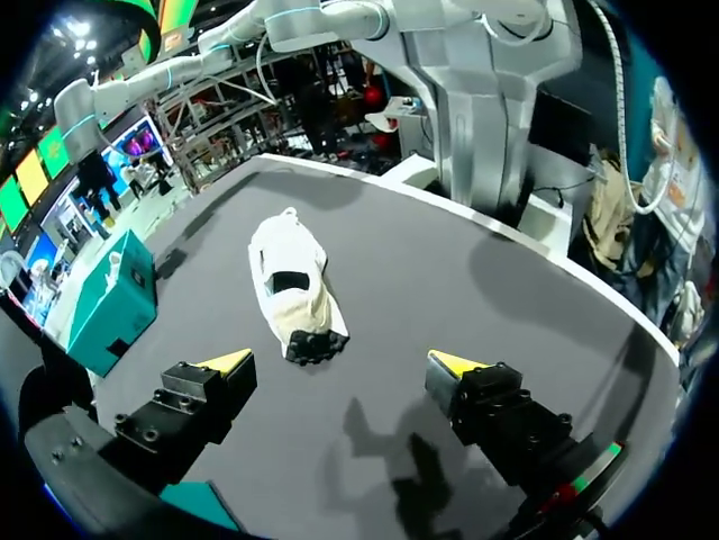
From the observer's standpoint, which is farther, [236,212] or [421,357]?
[236,212]

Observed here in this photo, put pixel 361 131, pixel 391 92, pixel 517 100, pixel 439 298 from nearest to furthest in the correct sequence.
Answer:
pixel 439 298 → pixel 517 100 → pixel 391 92 → pixel 361 131

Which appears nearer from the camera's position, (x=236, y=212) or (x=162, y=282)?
(x=162, y=282)

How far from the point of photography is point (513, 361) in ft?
0.764

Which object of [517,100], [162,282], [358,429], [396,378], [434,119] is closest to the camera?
[358,429]

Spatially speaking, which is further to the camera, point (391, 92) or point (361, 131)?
point (361, 131)

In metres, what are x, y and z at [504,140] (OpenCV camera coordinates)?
(0.435, -0.368, 0.501)

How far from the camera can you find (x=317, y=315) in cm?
25.5

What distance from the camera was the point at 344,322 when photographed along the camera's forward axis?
1.080ft

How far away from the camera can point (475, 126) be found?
49.2 cm

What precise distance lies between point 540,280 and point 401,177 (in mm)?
795

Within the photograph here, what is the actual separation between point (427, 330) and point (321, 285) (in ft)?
0.486

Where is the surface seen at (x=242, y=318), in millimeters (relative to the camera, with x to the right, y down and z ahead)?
(-187, 84, 368)

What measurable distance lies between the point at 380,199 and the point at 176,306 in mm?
518

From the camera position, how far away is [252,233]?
0.529 metres

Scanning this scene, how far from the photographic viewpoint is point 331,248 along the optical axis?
434mm

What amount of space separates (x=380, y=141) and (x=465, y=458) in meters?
2.701

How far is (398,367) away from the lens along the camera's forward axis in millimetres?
271

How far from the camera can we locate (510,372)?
69mm

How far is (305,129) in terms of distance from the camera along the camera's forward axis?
2.322 metres

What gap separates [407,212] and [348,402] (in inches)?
14.17

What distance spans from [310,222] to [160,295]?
44.3cm

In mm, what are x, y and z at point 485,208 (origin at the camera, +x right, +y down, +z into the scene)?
(443, -202, 685)
